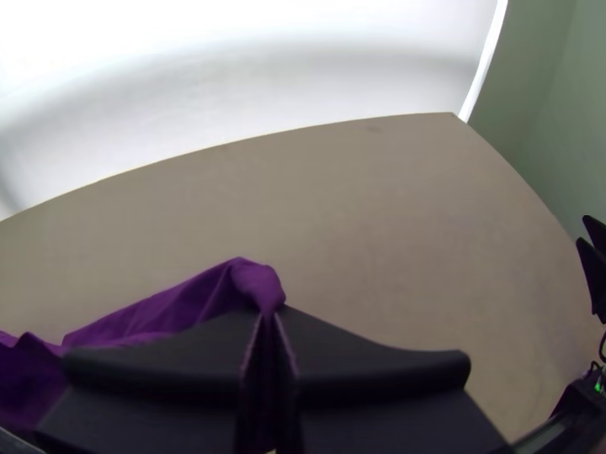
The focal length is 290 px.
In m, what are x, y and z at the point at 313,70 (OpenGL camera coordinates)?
(0.029, 0.315, -0.526)

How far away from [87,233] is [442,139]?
27.41 inches

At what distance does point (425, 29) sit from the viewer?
0.547 m

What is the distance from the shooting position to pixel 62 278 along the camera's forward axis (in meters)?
0.285

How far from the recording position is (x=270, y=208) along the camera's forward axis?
0.396 metres

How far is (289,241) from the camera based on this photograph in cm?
36.5

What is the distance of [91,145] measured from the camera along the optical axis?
1.337ft

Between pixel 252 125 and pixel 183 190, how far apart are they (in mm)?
236

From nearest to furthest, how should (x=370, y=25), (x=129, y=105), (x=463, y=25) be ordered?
1. (x=129, y=105)
2. (x=370, y=25)
3. (x=463, y=25)

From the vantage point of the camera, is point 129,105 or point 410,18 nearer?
point 129,105

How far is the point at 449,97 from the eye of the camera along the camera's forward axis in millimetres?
783

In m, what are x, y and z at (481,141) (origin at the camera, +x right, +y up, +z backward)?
(0.455, 0.211, -0.607)

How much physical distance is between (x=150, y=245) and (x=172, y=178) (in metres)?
0.126

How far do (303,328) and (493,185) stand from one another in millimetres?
593

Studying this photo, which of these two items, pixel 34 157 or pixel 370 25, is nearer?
pixel 34 157

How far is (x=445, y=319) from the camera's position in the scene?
317 mm

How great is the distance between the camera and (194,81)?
434 mm

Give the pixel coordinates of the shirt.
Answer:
(176, 306)
